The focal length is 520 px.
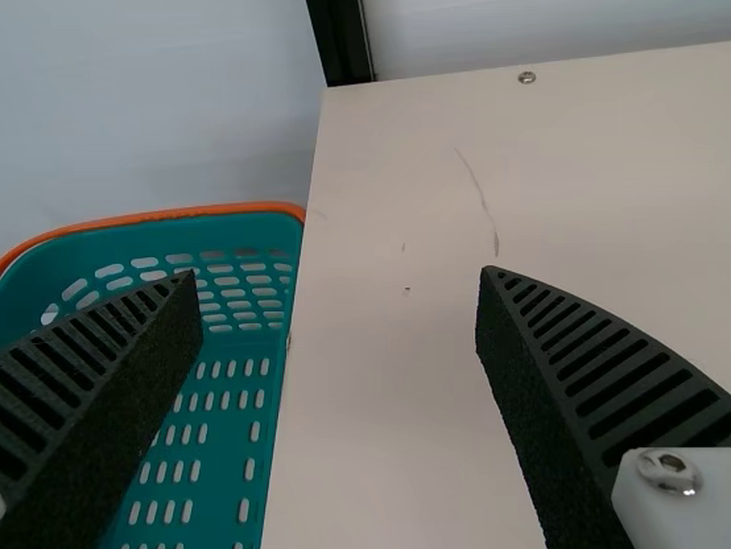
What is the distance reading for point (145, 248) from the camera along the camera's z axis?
1.571 ft

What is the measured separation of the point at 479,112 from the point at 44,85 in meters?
0.432

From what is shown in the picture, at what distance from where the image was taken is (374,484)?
249mm

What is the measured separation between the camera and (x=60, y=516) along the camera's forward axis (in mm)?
78

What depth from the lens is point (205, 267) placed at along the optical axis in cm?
49.6

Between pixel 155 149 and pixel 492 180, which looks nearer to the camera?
pixel 492 180

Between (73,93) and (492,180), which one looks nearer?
(492,180)

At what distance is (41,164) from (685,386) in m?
0.687

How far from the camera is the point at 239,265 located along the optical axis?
0.491m

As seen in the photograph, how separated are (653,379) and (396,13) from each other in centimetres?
43.3

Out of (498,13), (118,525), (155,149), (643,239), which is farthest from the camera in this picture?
(155,149)

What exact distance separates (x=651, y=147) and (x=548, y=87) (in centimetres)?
9.7

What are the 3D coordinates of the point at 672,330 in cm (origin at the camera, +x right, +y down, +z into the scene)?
(16.4, 3.0, 27.2)

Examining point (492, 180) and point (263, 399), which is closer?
point (492, 180)

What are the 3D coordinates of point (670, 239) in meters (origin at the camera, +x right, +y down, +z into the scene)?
(0.183, -0.021, 0.305)

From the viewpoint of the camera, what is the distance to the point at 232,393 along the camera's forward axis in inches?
21.45

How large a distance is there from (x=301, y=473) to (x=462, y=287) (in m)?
0.139

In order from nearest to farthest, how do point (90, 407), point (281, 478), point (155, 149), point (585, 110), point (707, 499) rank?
point (707, 499) → point (90, 407) → point (281, 478) → point (585, 110) → point (155, 149)

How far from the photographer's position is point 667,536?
6.0 centimetres

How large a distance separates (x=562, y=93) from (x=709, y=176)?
12.6 cm

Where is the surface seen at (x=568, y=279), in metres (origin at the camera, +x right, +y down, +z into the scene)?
(0.119, 0.003, 0.301)

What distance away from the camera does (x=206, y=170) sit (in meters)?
0.604

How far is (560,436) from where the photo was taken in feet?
0.279
